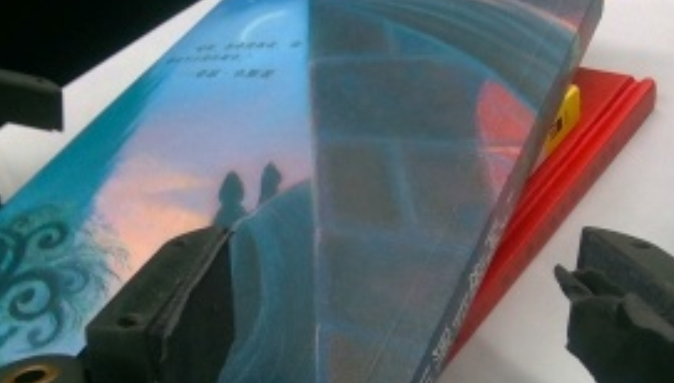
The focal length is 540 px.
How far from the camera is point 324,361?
119 mm

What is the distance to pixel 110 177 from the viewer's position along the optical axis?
188mm

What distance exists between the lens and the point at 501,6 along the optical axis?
0.179m

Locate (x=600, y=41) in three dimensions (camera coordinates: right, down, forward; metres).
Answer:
(0.106, -0.060, 0.217)

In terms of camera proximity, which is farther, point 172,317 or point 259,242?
point 259,242

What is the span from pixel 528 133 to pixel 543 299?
0.150ft

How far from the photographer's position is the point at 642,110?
17.4cm

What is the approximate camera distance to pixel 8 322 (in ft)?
0.509

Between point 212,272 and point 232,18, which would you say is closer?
point 212,272

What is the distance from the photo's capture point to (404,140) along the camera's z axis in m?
0.156

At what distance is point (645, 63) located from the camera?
0.199m

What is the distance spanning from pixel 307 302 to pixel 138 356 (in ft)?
0.228

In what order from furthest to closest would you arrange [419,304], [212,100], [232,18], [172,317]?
[232,18] → [212,100] → [419,304] → [172,317]

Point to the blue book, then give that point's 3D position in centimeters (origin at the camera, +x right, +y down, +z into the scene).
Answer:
(361, 212), at (0.7, 0.6, 14.4)

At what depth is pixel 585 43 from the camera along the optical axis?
168 millimetres

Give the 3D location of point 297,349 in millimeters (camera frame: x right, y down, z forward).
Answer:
(-9, 36, 122)

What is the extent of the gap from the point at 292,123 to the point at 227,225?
4.1cm

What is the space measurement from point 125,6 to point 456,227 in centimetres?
107.1
